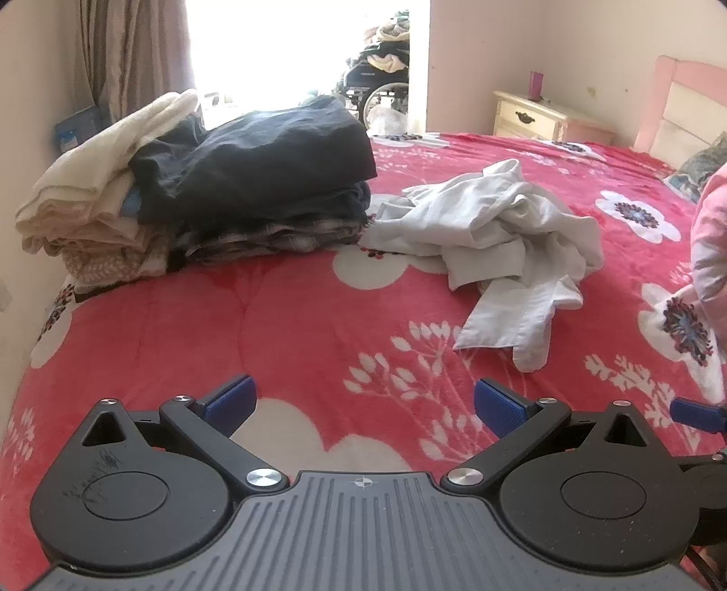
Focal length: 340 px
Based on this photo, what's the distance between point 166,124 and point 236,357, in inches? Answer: 14.5in
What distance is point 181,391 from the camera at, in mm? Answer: 286mm
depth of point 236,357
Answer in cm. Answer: 31.9cm
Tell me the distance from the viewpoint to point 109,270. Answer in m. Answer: 0.378m
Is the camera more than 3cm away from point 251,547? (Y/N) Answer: Y
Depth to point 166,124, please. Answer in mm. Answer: 394mm
